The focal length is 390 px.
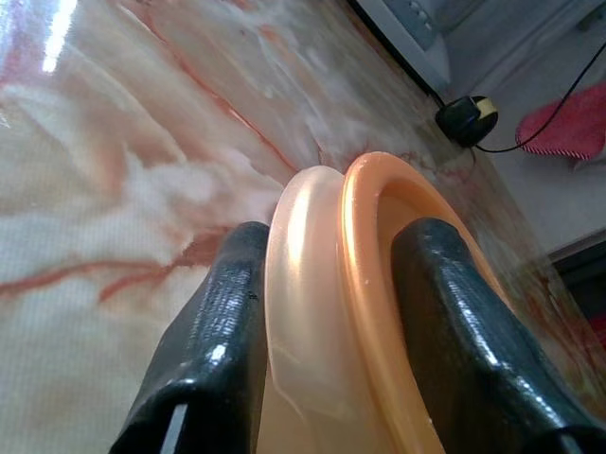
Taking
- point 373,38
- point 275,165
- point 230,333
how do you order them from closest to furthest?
point 230,333 → point 275,165 → point 373,38

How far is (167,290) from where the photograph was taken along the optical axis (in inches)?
5.06

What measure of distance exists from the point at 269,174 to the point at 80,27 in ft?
0.34

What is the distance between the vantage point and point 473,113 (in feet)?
1.80

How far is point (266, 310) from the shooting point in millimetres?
72

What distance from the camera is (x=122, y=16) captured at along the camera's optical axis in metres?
0.19

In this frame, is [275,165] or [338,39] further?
[338,39]

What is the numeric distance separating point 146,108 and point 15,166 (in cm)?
6.3

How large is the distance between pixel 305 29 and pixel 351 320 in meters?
0.35

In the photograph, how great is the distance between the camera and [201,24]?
0.770ft

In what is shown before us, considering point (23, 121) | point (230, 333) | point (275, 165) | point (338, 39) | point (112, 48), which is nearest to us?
point (230, 333)

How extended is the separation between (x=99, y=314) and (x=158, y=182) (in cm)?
5.9

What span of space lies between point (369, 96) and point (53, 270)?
1.145 feet

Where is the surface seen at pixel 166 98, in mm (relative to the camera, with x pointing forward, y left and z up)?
(178, 64, 59)

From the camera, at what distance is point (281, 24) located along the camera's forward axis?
327 millimetres

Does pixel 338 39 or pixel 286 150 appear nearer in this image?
pixel 286 150

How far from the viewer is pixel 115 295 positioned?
116 millimetres

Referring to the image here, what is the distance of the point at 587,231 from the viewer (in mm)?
682

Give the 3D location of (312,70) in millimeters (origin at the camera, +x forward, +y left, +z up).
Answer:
(322, -7, 130)

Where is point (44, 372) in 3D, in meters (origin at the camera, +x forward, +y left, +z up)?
(0.093, 0.064, -0.036)

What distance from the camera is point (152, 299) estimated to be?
123 mm

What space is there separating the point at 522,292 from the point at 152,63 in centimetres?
40.5

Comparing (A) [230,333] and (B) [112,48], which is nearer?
(A) [230,333]
